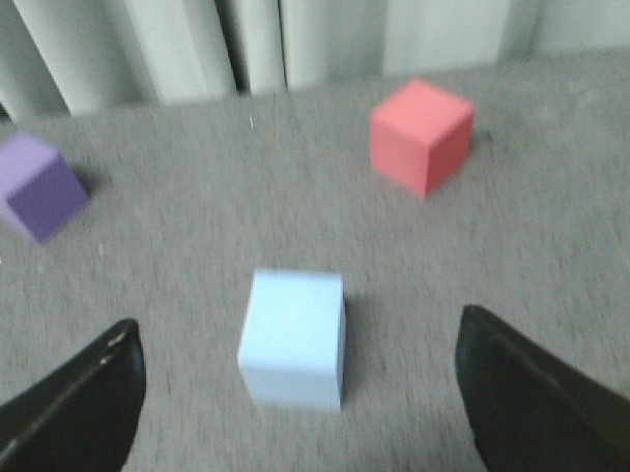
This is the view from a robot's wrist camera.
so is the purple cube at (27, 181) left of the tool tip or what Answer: yes
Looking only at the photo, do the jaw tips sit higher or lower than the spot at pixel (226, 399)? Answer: higher
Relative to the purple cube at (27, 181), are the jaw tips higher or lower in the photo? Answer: lower
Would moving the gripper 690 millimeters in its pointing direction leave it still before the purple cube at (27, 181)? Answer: no
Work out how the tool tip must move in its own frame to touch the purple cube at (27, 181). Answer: left: 229 millimeters, down: 57 millimeters and forward: 312 millimeters
